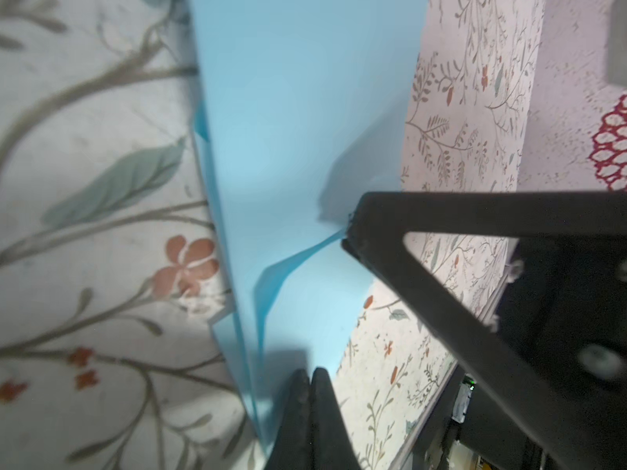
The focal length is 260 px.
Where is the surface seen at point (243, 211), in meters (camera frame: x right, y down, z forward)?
(-0.019, -0.006, 0.071)

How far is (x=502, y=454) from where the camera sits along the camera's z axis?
0.243m

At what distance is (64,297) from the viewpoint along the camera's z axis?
0.048m

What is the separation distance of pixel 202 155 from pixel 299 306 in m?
0.056

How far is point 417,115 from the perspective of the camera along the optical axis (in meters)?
0.138

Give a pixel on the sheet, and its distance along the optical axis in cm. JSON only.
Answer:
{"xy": [302, 122], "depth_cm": 7.9}

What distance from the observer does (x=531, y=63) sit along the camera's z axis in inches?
13.76

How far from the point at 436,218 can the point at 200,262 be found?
0.063 meters

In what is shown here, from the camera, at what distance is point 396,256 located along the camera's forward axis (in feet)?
0.240

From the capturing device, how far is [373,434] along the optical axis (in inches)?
6.38

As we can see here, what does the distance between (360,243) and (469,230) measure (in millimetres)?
29

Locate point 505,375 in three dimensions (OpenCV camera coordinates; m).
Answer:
(0.045, 0.031, 0.063)

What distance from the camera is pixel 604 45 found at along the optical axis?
14.61 inches

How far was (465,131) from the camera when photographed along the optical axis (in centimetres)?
20.0

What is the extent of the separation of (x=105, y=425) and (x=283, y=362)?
0.050 m

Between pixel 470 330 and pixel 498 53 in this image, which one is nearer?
pixel 470 330

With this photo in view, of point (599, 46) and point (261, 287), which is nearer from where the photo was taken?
point (261, 287)

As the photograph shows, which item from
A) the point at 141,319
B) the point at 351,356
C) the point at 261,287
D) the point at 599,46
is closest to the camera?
the point at 141,319
